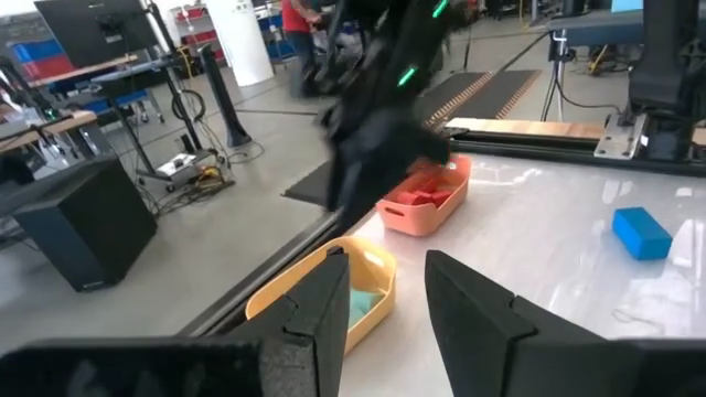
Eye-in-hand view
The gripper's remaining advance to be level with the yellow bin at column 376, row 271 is 0.274 m.
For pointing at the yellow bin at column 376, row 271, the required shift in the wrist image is down.
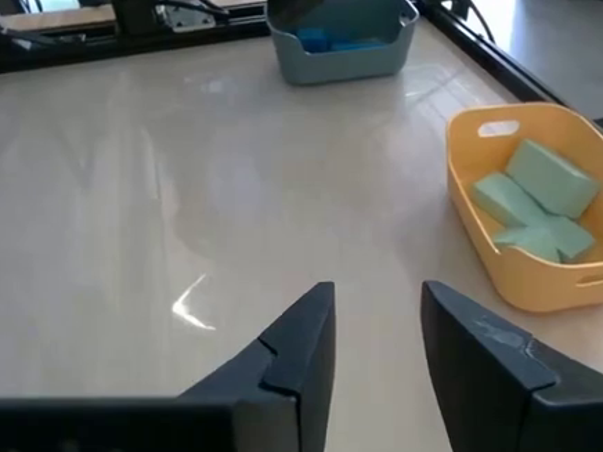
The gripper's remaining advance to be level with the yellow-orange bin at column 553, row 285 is 0.123 m.
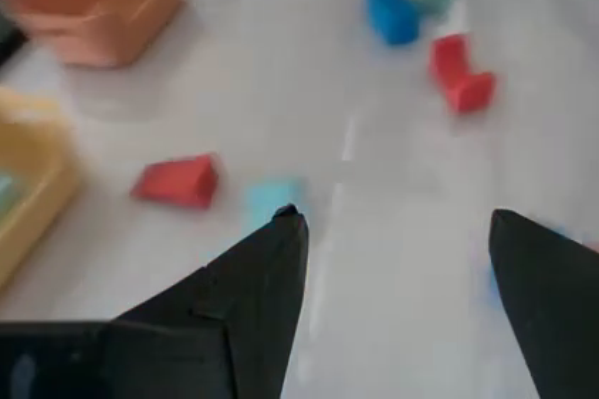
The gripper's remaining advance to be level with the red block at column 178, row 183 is 0.181 m.
